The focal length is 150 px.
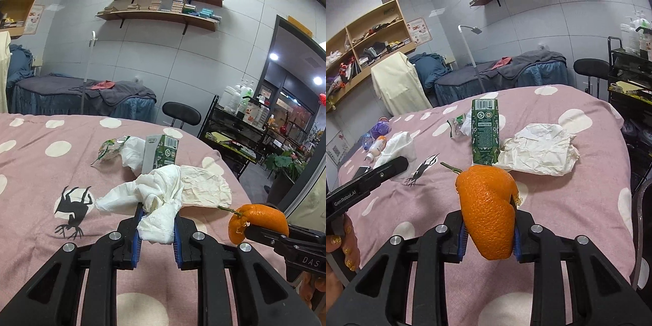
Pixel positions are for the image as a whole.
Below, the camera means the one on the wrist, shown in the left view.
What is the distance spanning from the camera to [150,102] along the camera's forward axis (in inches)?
43.50

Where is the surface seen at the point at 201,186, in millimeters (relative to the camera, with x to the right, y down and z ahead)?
(76, 45, 291)

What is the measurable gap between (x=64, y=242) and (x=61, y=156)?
214mm

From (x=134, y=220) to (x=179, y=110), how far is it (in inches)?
45.30

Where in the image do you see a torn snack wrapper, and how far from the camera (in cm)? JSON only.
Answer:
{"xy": [106, 150], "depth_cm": 28.5}

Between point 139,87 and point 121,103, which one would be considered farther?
point 139,87

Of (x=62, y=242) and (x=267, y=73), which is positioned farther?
(x=267, y=73)

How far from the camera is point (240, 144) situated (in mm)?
763

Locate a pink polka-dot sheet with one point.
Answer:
(20, 175)

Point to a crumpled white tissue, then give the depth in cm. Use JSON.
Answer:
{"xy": [157, 200], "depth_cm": 9.9}

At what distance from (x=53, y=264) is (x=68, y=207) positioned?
6.65 inches

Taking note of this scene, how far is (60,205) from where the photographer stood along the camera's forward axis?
18.8 centimetres

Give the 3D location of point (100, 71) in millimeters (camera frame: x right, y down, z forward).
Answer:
(-682, -1035, 1393)

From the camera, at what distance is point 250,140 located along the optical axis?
79.1cm

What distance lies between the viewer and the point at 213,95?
1170mm

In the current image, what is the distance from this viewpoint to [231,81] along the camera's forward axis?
3.490ft

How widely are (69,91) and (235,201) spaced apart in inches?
40.23

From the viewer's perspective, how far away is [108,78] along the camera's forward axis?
1.412m

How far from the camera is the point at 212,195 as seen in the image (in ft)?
0.897

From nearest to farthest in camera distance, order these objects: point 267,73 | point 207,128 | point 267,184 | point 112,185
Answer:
point 112,185 < point 207,128 < point 267,184 < point 267,73
